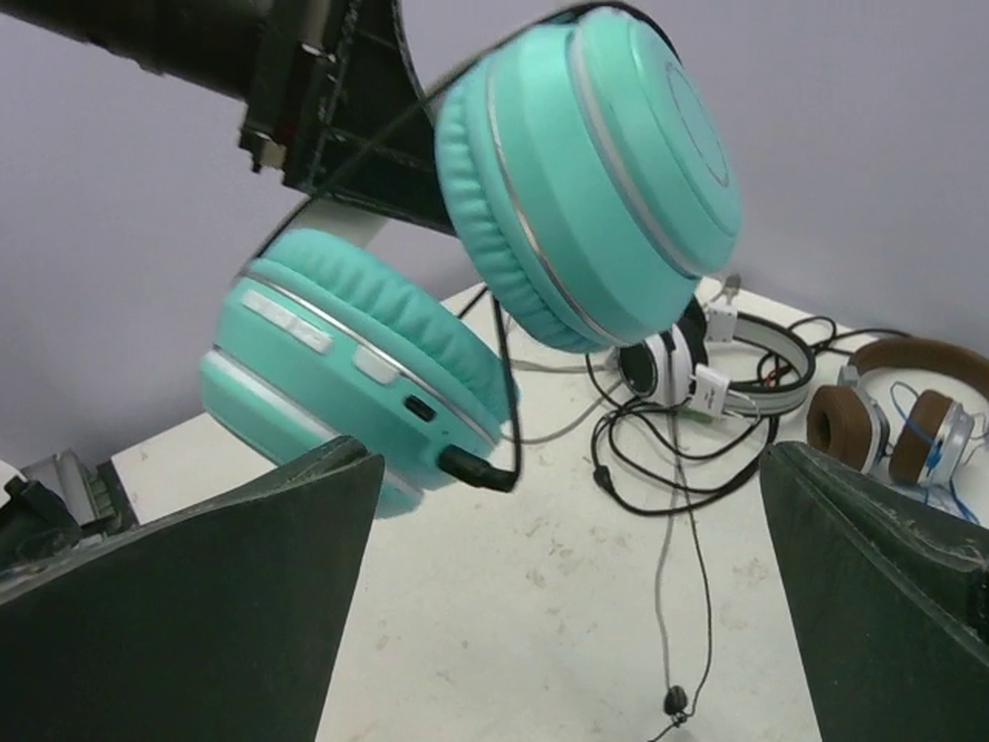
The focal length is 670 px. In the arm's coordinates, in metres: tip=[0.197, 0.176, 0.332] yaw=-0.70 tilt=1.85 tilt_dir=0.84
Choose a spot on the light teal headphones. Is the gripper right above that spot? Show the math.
Light teal headphones: pixel (581, 170)
Going straight down, the gripper lands: below the picture
Error right in the picture: about 0.009 m
Error up in the picture: about 0.025 m
Picture right, in the arm's axes = (cos(yaw), sin(yaw)) = (cos(-0.70), sin(-0.70)) = (0.765, -0.644)
Picture up, in the arm's axes = (-sin(yaw), cos(yaw)) = (0.644, 0.765)
Move = error right * picture right + error up * picture up = 0.009 * (0.765, -0.644) + 0.025 * (0.644, 0.765) = (0.023, 0.013) m
Target = tip + move = (0.197, 0.176) + (0.023, 0.013) = (0.220, 0.189) m
Length of the move = sqrt(0.023^2 + 0.013^2) = 0.026 m
Lined up (within 0.02 m)? 0.026 >= 0.02, so no
